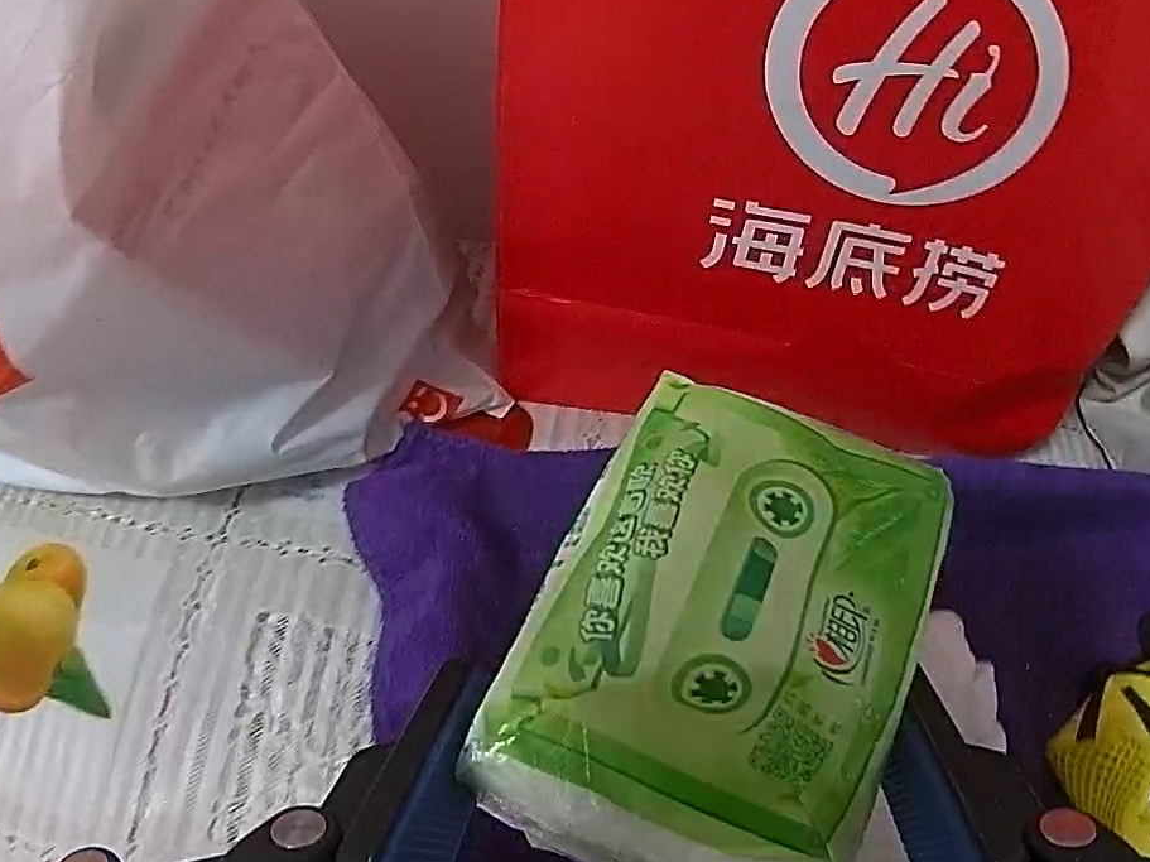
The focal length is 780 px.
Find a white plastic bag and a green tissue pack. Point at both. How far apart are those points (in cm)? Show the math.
White plastic bag: at (62, 107), depth ≈ 10.1 cm
Green tissue pack: at (712, 625), depth ≈ 10.3 cm
Difference across the image ≈ 15.2 cm
Depth difference = 10.3 - 10.1 = 0.2 cm
Distance = sqrt(difference across the image^2 + depth difference^2) = sqrt(15.2^2 + 0.2^2) = 15.2 cm
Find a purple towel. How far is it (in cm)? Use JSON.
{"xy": [441, 537], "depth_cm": 21.0}
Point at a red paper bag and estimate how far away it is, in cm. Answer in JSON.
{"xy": [883, 19], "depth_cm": 16.9}
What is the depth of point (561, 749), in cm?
9.3
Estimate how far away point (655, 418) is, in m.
0.12
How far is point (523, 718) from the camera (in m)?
0.09
